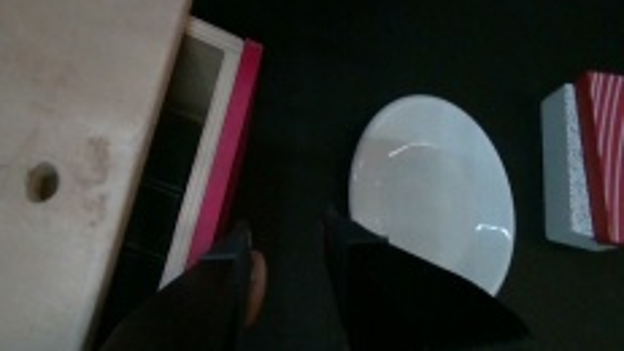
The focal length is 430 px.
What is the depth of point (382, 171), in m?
0.247
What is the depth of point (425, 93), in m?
0.268
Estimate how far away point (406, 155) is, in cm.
25.2
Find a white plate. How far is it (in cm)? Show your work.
Pixel: (425, 179)
Opposite edges: (360, 142), (514, 221)
Size in the image = √((514 - 360)² + (221 - 142)²) = 173 px
Actual size ≈ 9.5 cm
Depth = focal length × actual size / size in the image = 430 × 9.5 / 173 = 23.6 cm
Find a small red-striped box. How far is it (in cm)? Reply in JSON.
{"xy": [601, 95], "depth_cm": 24.6}
